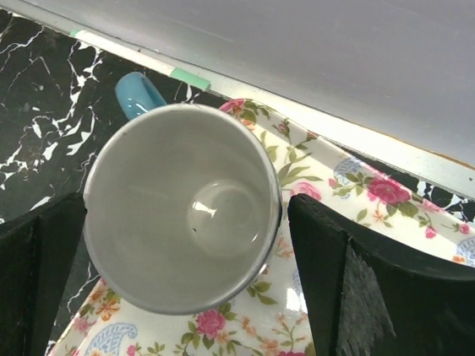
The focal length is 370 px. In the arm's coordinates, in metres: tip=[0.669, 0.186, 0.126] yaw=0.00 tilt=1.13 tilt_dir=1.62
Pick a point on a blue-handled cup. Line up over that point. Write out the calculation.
Blue-handled cup: pixel (181, 191)
Going straight down, the gripper lands at: (196, 212)
Offset right in the image: about -0.007 m
Offset up in the image: about 0.011 m
Image right, in the arm's axes = (cos(yaw), sin(yaw)) = (cos(0.00), sin(0.00)) = (1.000, 0.000)
Image up, in the arm's axes = (-sin(yaw), cos(yaw)) = (0.000, 1.000)
Move = offset right * image right + offset up * image up = -0.007 * (1.000, 0.000) + 0.011 * (0.000, 1.000) = (-0.007, 0.011) m
New position = tip + move = (0.669, 0.186) + (-0.007, 0.011) = (0.662, 0.197) m
Distance to move = sqrt((-0.007)^2 + 0.011^2) = 0.013 m
Lined up before moving (within 0.02 m)? 0.013 < 0.02, so yes
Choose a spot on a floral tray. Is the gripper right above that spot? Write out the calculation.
Floral tray: pixel (259, 326)
Going straight down, the gripper lands at: (196, 212)
Offset right in the image: about 0.034 m
Offset up in the image: about -0.066 m
Image right, in the arm's axes = (cos(yaw), sin(yaw)) = (cos(0.00), sin(0.00)) = (1.000, 0.000)
Image up, in the arm's axes = (-sin(yaw), cos(yaw)) = (0.000, 1.000)
Move = offset right * image right + offset up * image up = 0.034 * (1.000, 0.000) + (-0.066) * (0.000, 1.000) = (0.034, -0.066) m
New position = tip + move = (0.669, 0.186) + (0.034, -0.066) = (0.703, 0.120) m
Distance to move = sqrt(0.034^2 + (-0.066)^2) = 0.074 m
Lined up (within 0.02 m)? 0.074 >= 0.02, so no
